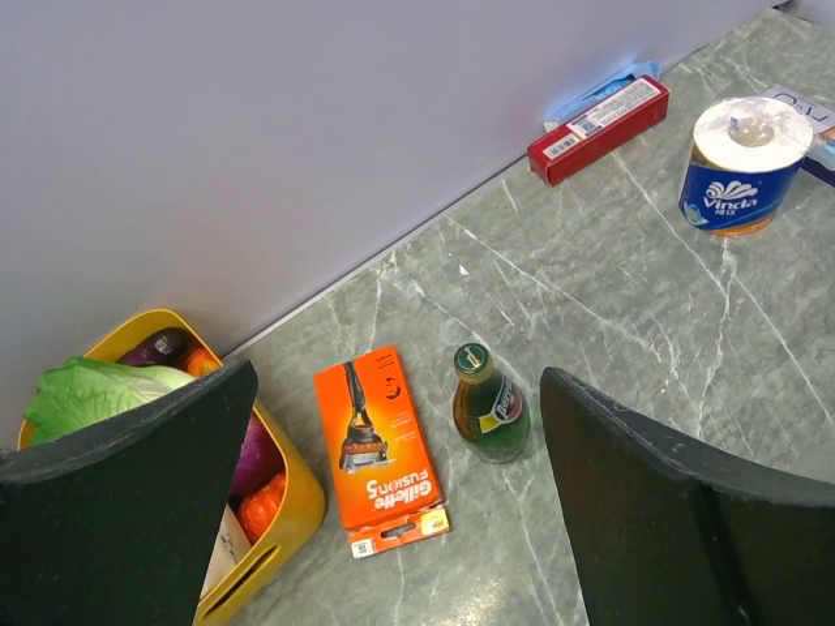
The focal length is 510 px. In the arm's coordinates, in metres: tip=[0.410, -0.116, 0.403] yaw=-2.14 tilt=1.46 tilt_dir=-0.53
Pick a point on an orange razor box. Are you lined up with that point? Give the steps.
Orange razor box: pixel (389, 494)
Where the gripper would land, going straight down: (516, 558)
Offset right in the picture ~ -0.117 m
Offset up in the picture ~ 0.056 m
Picture right, in the arm's axes = (cos(yaw), sin(yaw)) = (cos(-2.14), sin(-2.14)) = (-0.539, -0.842)
Picture up, in the arm's axes = (-sin(yaw), cos(yaw)) = (0.842, -0.539)
Move = offset right * picture right + offset up * picture up = -0.117 * (-0.539, -0.842) + 0.056 * (0.842, -0.539) = (0.110, 0.068) m
New position = tip + move = (0.410, -0.116) + (0.110, 0.068) = (0.520, -0.048) m
Length of the move = sqrt(0.110**2 + 0.068**2) = 0.129 m
Lined up (within 0.02 m)? 0.129 >= 0.02, so no
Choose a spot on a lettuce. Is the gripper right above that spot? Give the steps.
Lettuce: pixel (85, 391)
Where the gripper would land, going straight down: (516, 558)
Offset right in the picture ~ -0.362 m
Offset up in the picture ~ 0.120 m
Picture right, in the arm's axes = (cos(yaw), sin(yaw)) = (cos(-2.14), sin(-2.14)) = (-0.539, -0.842)
Picture up, in the arm's axes = (-sin(yaw), cos(yaw)) = (0.842, -0.539)
Move = offset right * picture right + offset up * picture up = -0.362 * (-0.539, -0.842) + 0.120 * (0.842, -0.539) = (0.296, 0.240) m
New position = tip + move = (0.410, -0.116) + (0.296, 0.240) = (0.706, 0.124) m
Length of the move = sqrt(0.296**2 + 0.240**2) = 0.381 m
Lined up (within 0.02 m)? 0.381 >= 0.02, so no
